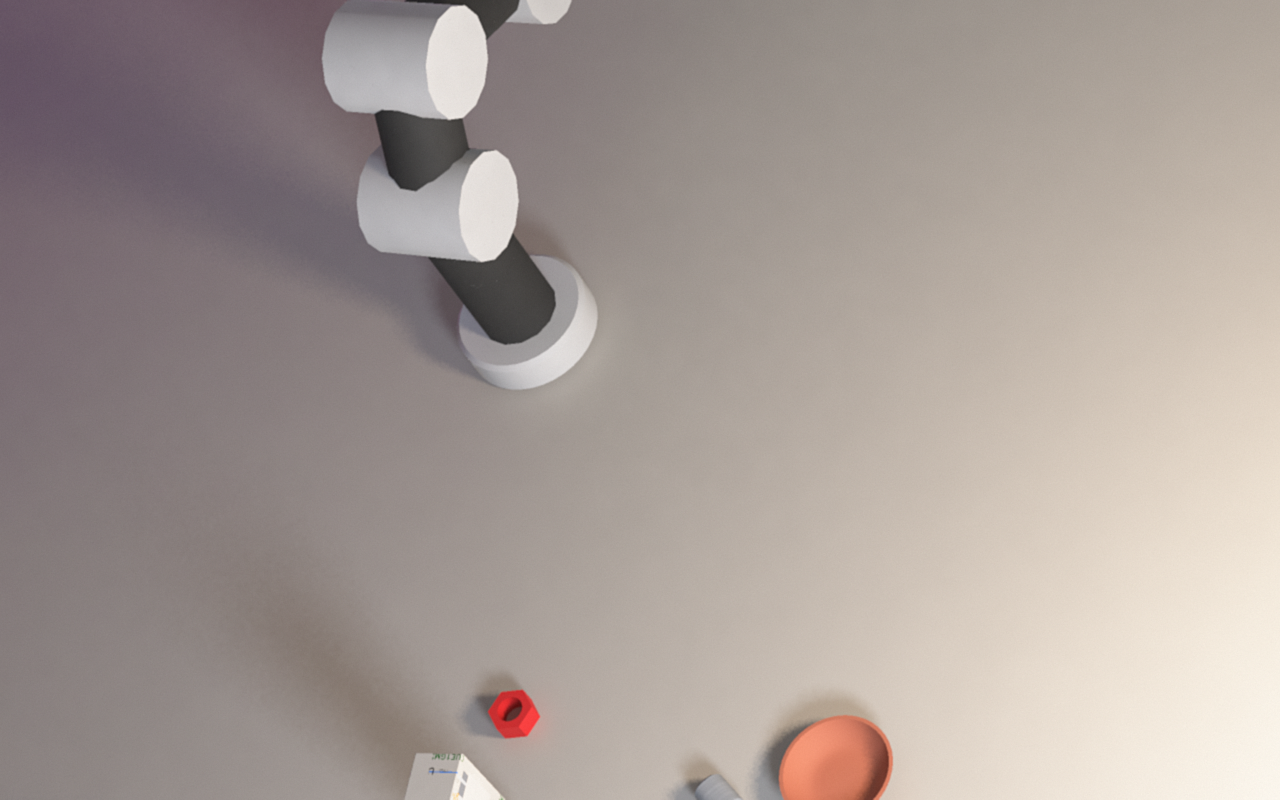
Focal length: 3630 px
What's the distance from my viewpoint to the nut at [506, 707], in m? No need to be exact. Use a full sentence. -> The nut at [506, 707] sits 2.8 meters from the camera.
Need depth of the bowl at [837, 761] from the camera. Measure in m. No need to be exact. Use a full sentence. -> From the lens, the bowl at [837, 761] is about 2.7 meters away.
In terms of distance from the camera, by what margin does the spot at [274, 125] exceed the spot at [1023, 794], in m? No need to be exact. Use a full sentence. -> Taking the spot at [1023, 794] as the reference, the spot at [274, 125] is farther away by 0.6 meters.
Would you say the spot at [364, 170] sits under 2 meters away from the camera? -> No.
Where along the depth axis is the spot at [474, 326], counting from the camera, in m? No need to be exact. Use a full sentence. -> Along the camera's viewing axis, the spot at [474, 326] is 3.0 meters out.
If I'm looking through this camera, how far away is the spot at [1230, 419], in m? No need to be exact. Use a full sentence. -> The camera is separated from the spot at [1230, 419] by 2.7 meters.
